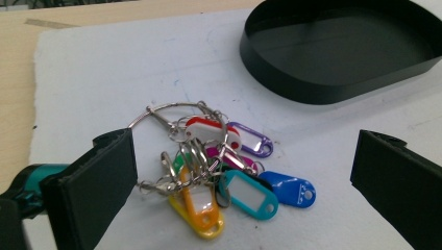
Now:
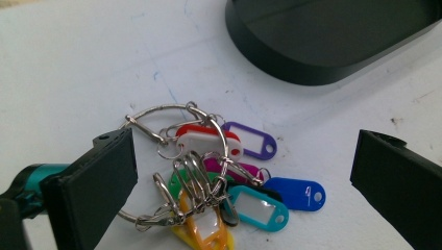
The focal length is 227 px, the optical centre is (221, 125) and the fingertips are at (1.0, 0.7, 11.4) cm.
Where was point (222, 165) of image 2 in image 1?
[221, 150]
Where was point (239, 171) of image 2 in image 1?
[235, 159]
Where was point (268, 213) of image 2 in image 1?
[259, 200]
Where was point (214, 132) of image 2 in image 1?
[217, 125]
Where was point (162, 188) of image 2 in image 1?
[166, 165]
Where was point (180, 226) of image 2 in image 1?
[177, 197]
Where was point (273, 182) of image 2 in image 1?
[266, 176]
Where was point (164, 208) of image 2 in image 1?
[165, 179]
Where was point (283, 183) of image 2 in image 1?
[275, 178]
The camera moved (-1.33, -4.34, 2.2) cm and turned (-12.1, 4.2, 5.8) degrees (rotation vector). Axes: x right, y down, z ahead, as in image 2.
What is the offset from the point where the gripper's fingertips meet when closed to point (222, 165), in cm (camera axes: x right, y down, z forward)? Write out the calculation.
Same point in image 1: (221, 150)
Lens distortion: small
Corrected for the turn = (221, 150) rotated by (12.1, -4.2, -5.8) degrees = (204, 103)
Parallax in y = 103 - 165 = -62 px
Pixels from centre = 103 - 125 = -22 px
Depth = (focal length · move down - pixels from centre · move ahead) / parallax = (227 · (-4.34) - (-22) · 2.2) / (-62) = (-985.18 - (-48.4)) / (-62) = -936.78 / (-62) = 15.1 cm
Right of the camera = (x - centre x) · depth / focal length = (222 - 221) · 15.1 / 227 = 0.1 cm
Down from the camera = (y - centre y) · depth / focal length = (165 - 125) · 15.1 / 227 = 2.7 cm
From the fingertips = (right, down, depth) - fingertips = (0.1, 2.7, 15.1) - (1.0, 0.7, 11.4) = (-0.9, 2.0, 3.7) cm
Between the fingers? no
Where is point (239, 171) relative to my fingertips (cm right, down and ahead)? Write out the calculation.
Same point in image 1: (235, 159)
Lens distortion: small
Corrected for the turn = (235, 159) rotated by (12.1, -4.2, -5.8) degrees = (219, 110)
Parallax in y = 110 - 171 = -61 px
Pixels from centre = 110 - 125 = -15 px
Depth = (focal length · move down - pixels from centre · move ahead) / parallax = (227 · (-4.34) - (-15) · 2.2) / (-61) = (-985.18 - (-33)) / (-61) = -952.18 / (-61) = 15.6 cm
Right of the camera = (x - centre x) · depth / focal length = (239 - 221) · 15.6 / 227 = 1.2 cm
Down from the camera = (y - centre y) · depth / focal length = (171 - 125) · 15.6 / 227 = 3.2 cm
From the fingertips = (right, down, depth) - fingertips = (1.2, 3.2, 15.6) - (1.0, 0.7, 11.4) = (0.2, 2.5, 4.2) cm
Between the fingers? no
